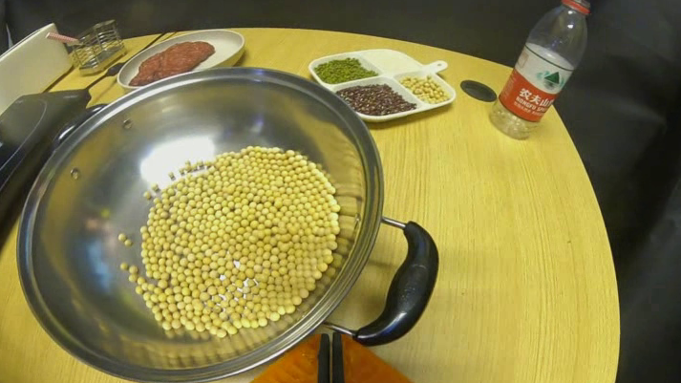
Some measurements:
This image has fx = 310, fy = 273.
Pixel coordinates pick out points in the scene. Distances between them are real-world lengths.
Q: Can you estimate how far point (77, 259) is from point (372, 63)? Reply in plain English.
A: roughly 42.6 centimetres
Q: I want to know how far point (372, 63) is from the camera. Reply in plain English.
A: Approximately 39.4 centimetres.
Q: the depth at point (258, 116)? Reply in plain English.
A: Maybe 25.9 centimetres.
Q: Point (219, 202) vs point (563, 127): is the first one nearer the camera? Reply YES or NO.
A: YES
